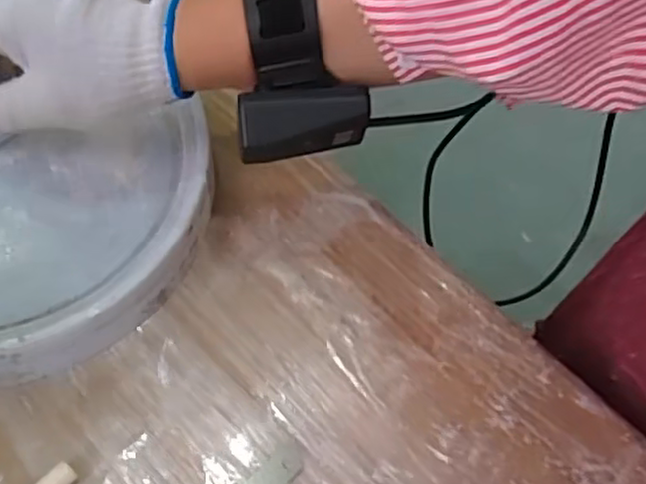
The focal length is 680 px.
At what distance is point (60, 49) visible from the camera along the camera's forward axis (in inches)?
13.95

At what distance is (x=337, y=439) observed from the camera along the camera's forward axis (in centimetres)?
39.7

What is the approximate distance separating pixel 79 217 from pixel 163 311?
0.08 metres

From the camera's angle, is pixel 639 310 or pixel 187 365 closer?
pixel 187 365

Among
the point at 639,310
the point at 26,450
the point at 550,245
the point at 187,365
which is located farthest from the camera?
the point at 550,245

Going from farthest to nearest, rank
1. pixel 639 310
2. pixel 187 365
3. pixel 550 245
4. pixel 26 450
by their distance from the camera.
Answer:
pixel 550 245 → pixel 639 310 → pixel 187 365 → pixel 26 450

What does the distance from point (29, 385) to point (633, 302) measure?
379 millimetres

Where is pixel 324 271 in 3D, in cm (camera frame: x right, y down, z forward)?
(0.0, 2.0, 45.5)

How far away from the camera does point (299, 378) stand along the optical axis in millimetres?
414

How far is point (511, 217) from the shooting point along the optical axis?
58.03 inches

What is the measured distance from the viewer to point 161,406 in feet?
1.26

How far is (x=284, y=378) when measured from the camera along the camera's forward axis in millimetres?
412

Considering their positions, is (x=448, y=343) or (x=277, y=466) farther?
(x=448, y=343)

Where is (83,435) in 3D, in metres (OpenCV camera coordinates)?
(-0.134, 0.109, 0.362)

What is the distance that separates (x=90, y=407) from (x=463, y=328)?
0.24 m

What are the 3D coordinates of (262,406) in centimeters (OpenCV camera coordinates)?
(-3.6, 9.8, 39.9)

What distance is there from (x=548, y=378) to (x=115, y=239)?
11.04 inches

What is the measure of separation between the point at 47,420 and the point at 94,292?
7.7 centimetres

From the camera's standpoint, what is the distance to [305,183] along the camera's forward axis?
49.1 cm

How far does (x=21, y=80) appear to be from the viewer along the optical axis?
368mm

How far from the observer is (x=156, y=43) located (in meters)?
0.37

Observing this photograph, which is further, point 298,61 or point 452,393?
point 452,393

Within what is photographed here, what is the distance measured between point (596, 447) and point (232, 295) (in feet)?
0.78
